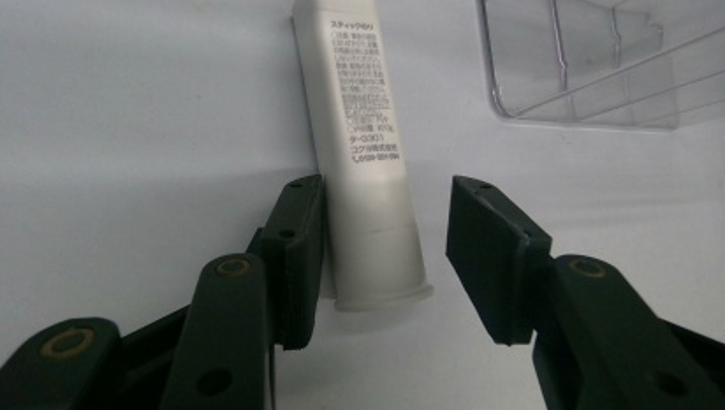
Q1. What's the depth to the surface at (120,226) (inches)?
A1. 4

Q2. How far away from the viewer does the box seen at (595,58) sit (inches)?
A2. 7

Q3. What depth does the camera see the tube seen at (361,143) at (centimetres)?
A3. 10

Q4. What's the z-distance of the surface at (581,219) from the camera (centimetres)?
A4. 16

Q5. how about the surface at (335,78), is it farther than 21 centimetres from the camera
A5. No.

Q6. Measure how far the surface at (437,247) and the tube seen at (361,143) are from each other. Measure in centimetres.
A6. 5

